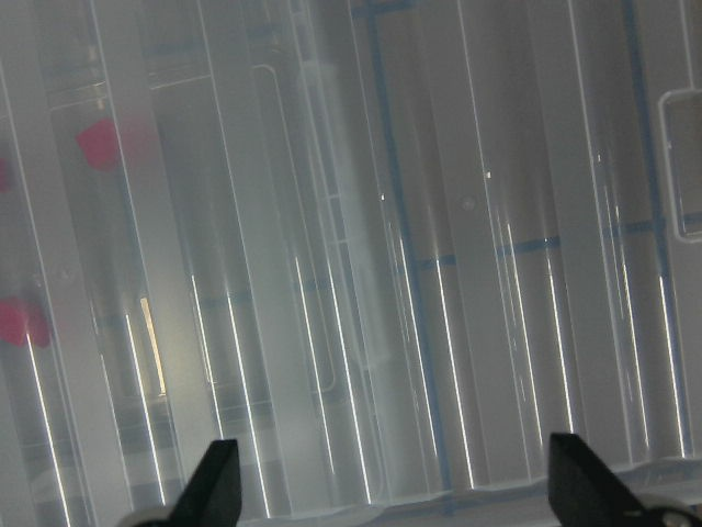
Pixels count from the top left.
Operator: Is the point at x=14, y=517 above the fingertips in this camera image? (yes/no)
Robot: No
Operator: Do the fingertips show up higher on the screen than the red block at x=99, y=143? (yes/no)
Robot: No
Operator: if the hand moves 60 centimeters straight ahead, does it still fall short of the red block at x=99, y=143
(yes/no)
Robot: No
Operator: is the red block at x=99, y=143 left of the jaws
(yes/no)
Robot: Yes
